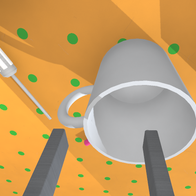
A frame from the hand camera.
Figure out whether the screwdriver lies left or right of the hand.
Answer: The side of the gripper that the screwdriver is on is the left.
Forward gap along the gripper's axis between gripper tips and the screwdriver?
Answer: Only counting the approach direction, the screwdriver is forward of the fingertip plane by 76mm.
